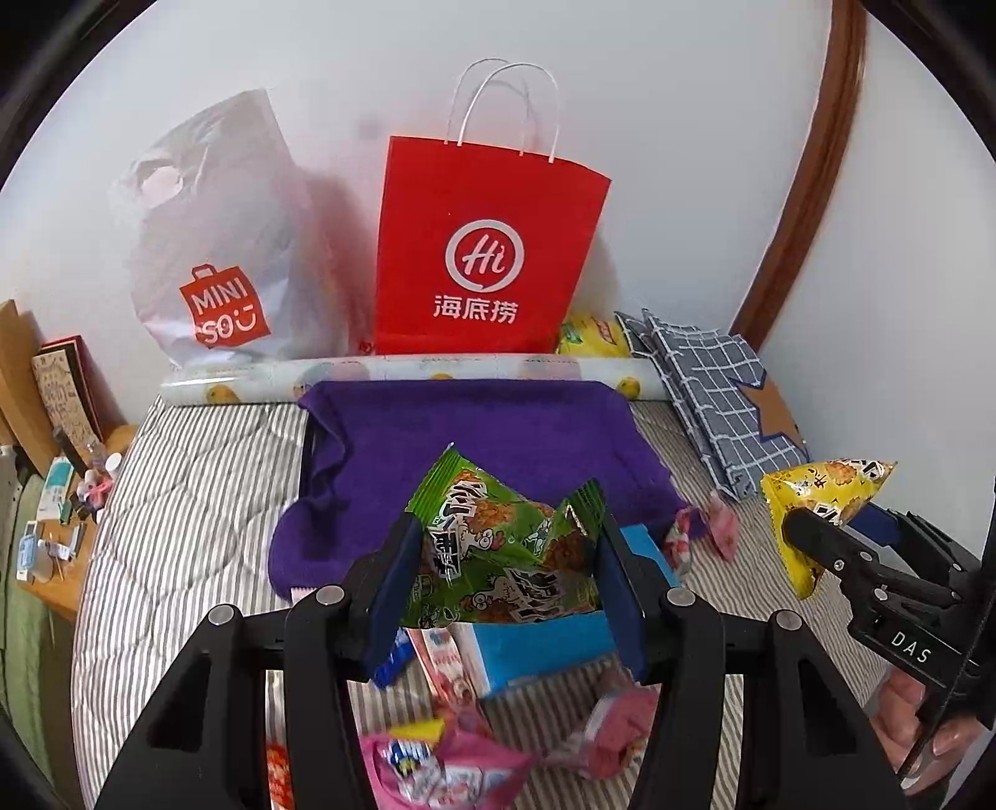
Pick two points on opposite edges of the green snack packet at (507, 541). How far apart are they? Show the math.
Real size ≈ 4.7 cm
Opposite edges: (424, 537), (593, 546)
Size in pixels = √((593 − 424)² + (546 − 537)²) = 169 px
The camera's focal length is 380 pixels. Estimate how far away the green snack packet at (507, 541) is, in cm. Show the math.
Distance = focal length × real size ÷ size in pixels = 380 × 4.7 ÷ 169 = 10.6 cm
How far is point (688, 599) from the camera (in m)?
0.069
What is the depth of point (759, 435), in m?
0.469
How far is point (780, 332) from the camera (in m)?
0.601
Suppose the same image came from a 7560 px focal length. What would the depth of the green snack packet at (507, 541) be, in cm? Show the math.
Distance = focal length × real size ÷ size in pixels = 7560 × 4.7 ÷ 169 = 210.2 cm
